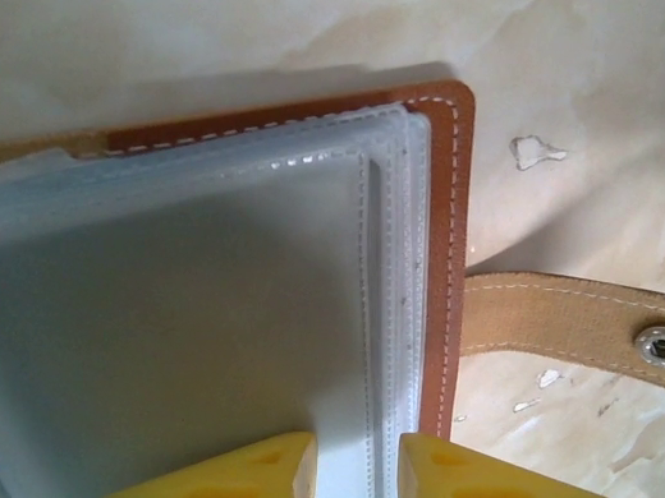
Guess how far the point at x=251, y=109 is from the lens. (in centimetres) approximately 7.4 centimeters
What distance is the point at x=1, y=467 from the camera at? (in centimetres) approximately 6.7 centimeters
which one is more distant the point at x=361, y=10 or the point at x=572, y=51 the point at x=572, y=51
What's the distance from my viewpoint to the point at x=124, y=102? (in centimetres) approximately 6.6 centimeters
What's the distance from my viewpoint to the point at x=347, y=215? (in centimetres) approximately 7.7 centimeters
